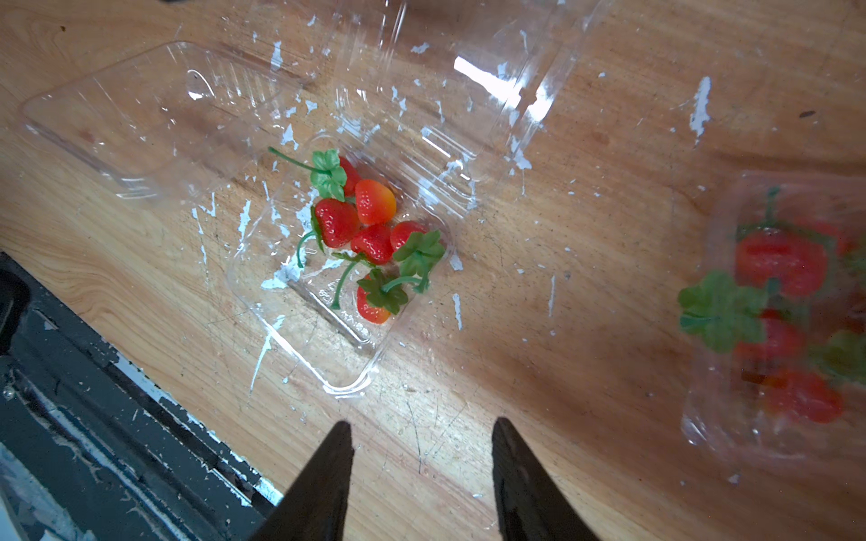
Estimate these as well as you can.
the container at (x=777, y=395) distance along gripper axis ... 0.04 metres
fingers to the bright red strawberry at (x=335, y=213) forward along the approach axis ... 0.10 metres
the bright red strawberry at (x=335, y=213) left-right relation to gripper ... left
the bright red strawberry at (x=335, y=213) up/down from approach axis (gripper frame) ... up by 0.04 metres
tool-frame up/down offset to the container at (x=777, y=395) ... down by 0.03 metres
